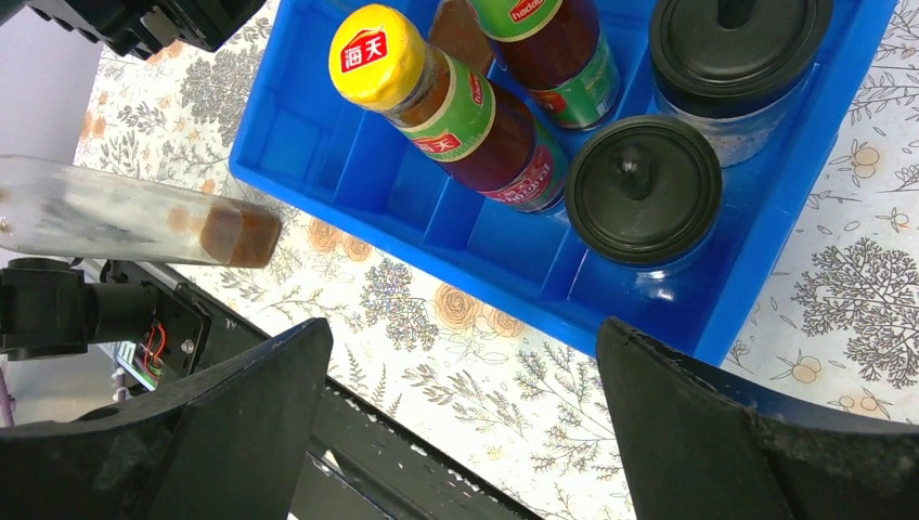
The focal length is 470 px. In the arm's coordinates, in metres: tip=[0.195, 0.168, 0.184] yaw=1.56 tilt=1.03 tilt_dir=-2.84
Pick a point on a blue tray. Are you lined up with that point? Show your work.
Blue tray: pixel (515, 257)
Spot straight below the gripper: (550, 314)
Offset right in the image ≈ -0.048 m
Offset up in the image ≈ 0.037 m
Image right, in the arm's axes = (cos(yaw), sin(yaw)) = (cos(1.56), sin(1.56)) = (0.011, 1.000)
Image up, in the arm's axes = (-sin(yaw), cos(yaw)) = (-1.000, 0.011)
Move = offset right × image right + offset up × image up = -0.048 × (0.011, 1.000) + 0.037 × (-1.000, 0.011) = (-0.038, -0.048) m
Goal = tip + move = (0.195, 0.168) + (-0.038, -0.048) = (0.157, 0.120) m
Distance to move = √((-0.038)² + (-0.048)²) = 0.061 m
Lined up (within 0.02 m)? 0.061 ≥ 0.02, so no
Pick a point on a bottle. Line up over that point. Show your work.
Bottle: pixel (464, 119)
Spot straight below the gripper: (550, 314)
Offset right in the image ≈ -0.013 m
Offset up in the image ≈ 0.079 m
Image right, in the arm's axes = (cos(yaw), sin(yaw)) = (cos(1.56), sin(1.56)) = (0.011, 1.000)
Image up, in the arm's axes = (-sin(yaw), cos(yaw)) = (-1.000, 0.011)
Move = offset right × image right + offset up × image up = -0.013 × (0.011, 1.000) + 0.079 × (-1.000, 0.011) = (-0.079, -0.012) m
Goal = tip + move = (0.195, 0.168) + (-0.079, -0.012) = (0.116, 0.156) m
Distance to move = √((-0.079)² + (-0.012)²) = 0.080 m
Already lined up (within 0.02 m)? 0.080 ≥ 0.02, so no
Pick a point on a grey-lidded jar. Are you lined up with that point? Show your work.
Grey-lidded jar: pixel (735, 48)
Spot straight below the gripper: (550, 314)
Offset right in the image ≈ 0.084 m
Offset up in the image ≈ 0.101 m
Image right, in the arm's axes = (cos(yaw), sin(yaw)) = (cos(1.56), sin(1.56)) = (0.011, 1.000)
Image up, in the arm's axes = (-sin(yaw), cos(yaw)) = (-1.000, 0.011)
Move = offset right × image right + offset up × image up = 0.084 × (0.011, 1.000) + 0.101 × (-1.000, 0.011) = (-0.100, 0.085) m
Goal = tip + move = (0.195, 0.168) + (-0.100, 0.085) = (0.095, 0.253) m
Distance to move = √((-0.100)² + 0.085²) = 0.131 m
Lined up (within 0.02 m)? 0.131 ≥ 0.02, so no
